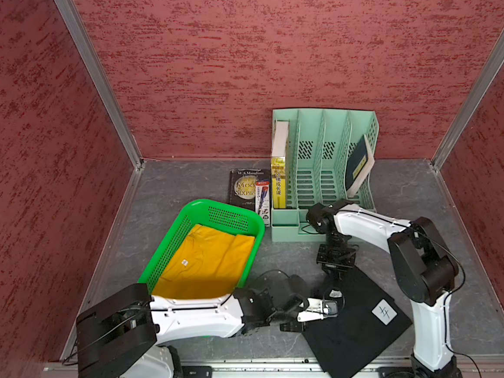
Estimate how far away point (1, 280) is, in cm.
64.5
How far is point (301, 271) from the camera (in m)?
0.94
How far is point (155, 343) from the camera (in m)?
0.43
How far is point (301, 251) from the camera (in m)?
0.99
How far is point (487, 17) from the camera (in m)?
0.86
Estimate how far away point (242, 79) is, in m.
1.00
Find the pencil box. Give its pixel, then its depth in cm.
(262, 189), 109.3 cm
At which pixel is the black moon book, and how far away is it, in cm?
(242, 180), 114.0 cm
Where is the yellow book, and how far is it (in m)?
(278, 155), 0.864 m
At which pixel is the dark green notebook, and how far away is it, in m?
(360, 161), 1.027 m
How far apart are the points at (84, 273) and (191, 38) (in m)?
0.76
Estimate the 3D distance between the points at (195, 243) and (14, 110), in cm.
54.0
